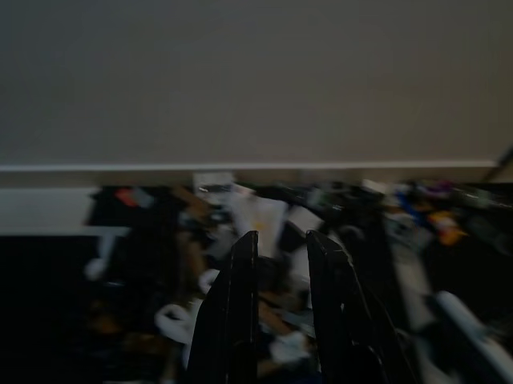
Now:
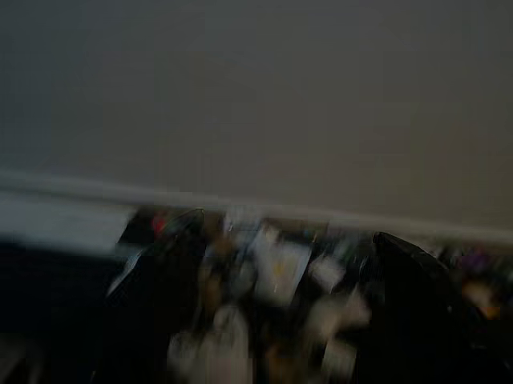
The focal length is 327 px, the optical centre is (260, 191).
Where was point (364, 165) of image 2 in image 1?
[329, 110]
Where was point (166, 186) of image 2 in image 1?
[127, 157]
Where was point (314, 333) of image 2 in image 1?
[298, 280]
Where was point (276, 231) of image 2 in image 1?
[250, 190]
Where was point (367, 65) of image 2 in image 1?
out of view
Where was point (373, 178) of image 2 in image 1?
[339, 122]
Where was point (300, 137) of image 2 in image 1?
[262, 87]
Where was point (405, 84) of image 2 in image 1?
[364, 18]
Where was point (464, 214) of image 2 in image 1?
[427, 148]
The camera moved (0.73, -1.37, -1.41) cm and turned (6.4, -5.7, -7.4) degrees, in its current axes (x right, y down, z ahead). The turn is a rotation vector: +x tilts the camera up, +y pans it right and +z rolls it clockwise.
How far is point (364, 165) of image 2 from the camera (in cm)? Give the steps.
In image 1: (329, 110)
Lens distortion: small
Without the rotation = (329, 110) rotated by (-6.4, 5.7, 7.4) degrees = (370, 158)
Parallax in y = 158 - 165 = -7 px, too small to triangulate
Depth by eye ≈ 67.3 cm
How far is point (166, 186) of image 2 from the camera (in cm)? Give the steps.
In image 1: (127, 157)
Lens distortion: small
Without the rotation = (127, 157) rotated by (-6.4, 5.7, 7.4) degrees = (167, 180)
Parallax in y = 180 - 186 = -6 px, too small to triangulate
Depth by eye ≈ 81.4 cm
